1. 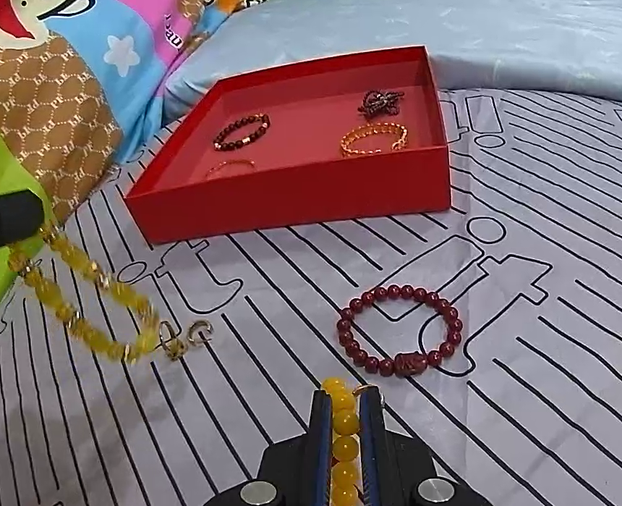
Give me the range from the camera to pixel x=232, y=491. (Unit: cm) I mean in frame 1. 7.5
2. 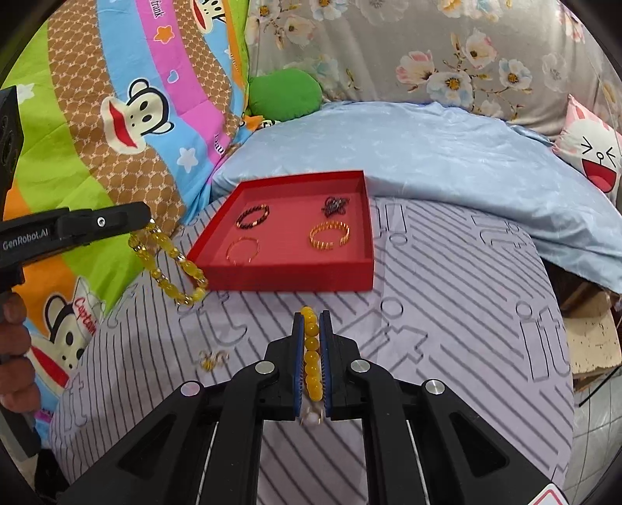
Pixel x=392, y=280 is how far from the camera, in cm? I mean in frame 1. 26.3
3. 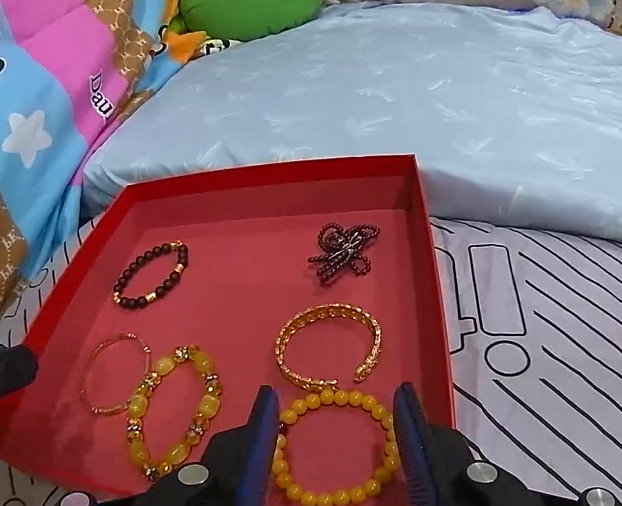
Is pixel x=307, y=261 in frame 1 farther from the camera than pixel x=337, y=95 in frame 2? No.
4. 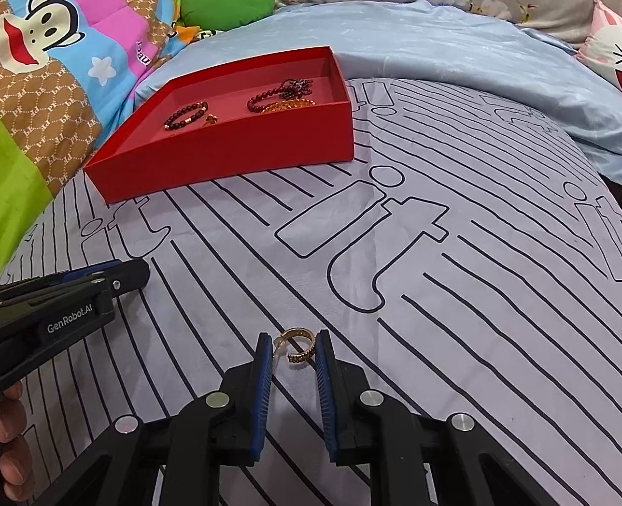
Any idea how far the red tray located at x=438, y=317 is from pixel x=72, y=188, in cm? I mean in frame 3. 42.1
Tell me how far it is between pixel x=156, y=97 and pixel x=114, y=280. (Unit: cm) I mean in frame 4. 31.5
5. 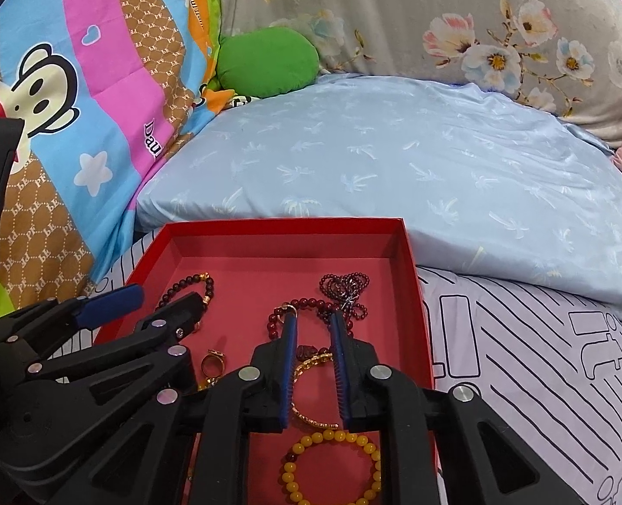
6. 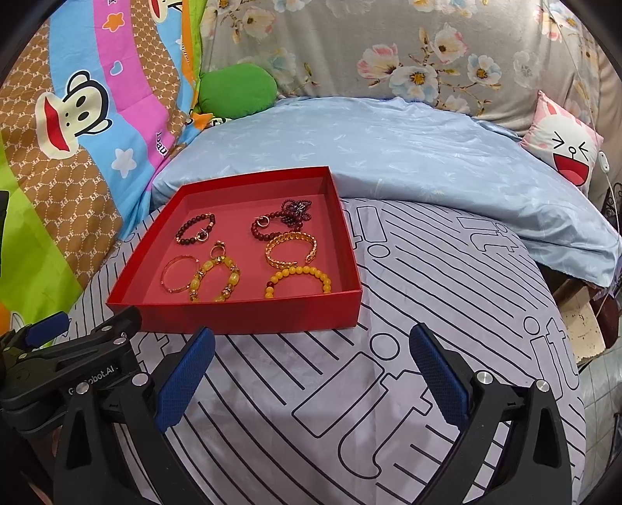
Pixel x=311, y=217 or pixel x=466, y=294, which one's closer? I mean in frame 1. pixel x=466, y=294
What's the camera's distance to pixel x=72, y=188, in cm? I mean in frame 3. 40.6
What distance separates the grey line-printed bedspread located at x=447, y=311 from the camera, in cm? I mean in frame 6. 20.3
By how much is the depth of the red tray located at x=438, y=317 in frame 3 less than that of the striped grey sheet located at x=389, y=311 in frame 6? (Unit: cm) 3.9
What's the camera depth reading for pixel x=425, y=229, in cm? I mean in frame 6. 29.5
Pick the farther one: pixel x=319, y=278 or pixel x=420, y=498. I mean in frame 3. pixel x=319, y=278
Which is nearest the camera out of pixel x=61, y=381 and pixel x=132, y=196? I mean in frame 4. pixel x=61, y=381
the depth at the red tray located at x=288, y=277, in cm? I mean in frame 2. 26.8
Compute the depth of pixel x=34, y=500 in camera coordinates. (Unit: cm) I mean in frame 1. 20.5
